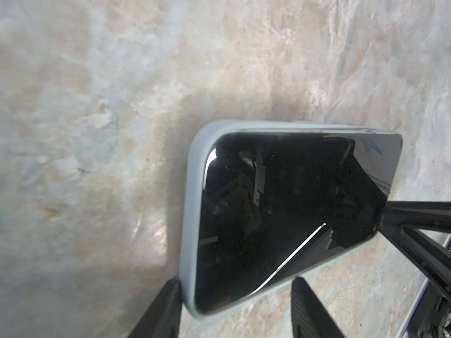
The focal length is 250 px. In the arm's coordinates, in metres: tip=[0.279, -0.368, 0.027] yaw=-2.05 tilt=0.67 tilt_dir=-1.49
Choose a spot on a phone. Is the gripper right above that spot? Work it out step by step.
Phone: pixel (290, 186)
Going straight down, the gripper lands at: (225, 282)
Error right in the image ~ 0.032 m
Error up in the image ~ 0.034 m
Image right, in the arm's axes = (cos(yaw), sin(yaw)) = (cos(-2.05), sin(-2.05)) = (-0.461, -0.887)
Image up, in the arm's axes = (-sin(yaw), cos(yaw)) = (0.887, -0.461)
Move = error right * image right + error up * image up = 0.032 * (-0.461, -0.887) + 0.034 * (0.887, -0.461) = (0.015, -0.044) m
Goal = tip + move = (0.279, -0.368) + (0.015, -0.044) = (0.294, -0.412) m
Distance to move = sqrt(0.015**2 + (-0.044)**2) = 0.046 m
Lined up (within 0.02 m)? 0.046 >= 0.02, so no
